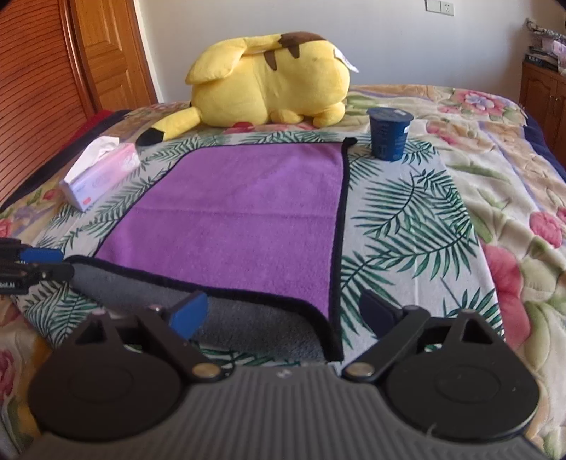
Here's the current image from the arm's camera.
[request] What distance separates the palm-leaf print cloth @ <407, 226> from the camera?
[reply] 9.9 inches
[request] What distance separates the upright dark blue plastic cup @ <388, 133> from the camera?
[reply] 12.7 inches
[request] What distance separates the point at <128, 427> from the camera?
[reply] 1.3 inches
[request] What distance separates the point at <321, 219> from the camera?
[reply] 10.4 inches
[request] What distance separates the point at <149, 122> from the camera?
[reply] 28.2 inches
